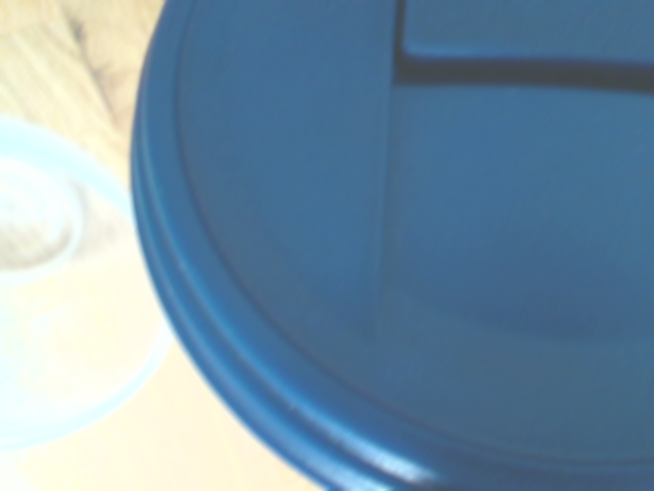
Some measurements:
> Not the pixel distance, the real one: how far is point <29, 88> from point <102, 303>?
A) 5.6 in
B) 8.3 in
A
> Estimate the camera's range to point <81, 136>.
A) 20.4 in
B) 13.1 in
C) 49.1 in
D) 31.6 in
B
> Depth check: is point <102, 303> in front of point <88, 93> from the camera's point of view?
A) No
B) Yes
A
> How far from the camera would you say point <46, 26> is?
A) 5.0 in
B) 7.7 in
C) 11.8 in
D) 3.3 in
C
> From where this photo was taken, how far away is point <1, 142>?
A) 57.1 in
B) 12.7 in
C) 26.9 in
B
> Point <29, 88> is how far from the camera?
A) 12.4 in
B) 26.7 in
A
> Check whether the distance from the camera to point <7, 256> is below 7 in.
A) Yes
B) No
B
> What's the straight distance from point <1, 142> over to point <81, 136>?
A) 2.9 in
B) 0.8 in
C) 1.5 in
C
